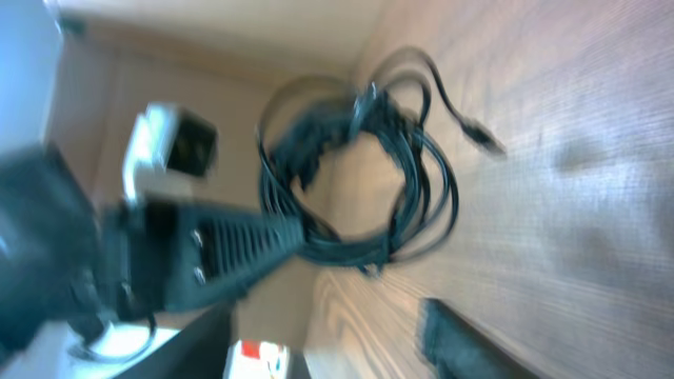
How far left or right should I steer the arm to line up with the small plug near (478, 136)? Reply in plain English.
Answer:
12.3 centimetres to the right or so.
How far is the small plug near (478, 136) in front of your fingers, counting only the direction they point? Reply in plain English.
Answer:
21.4 centimetres more.
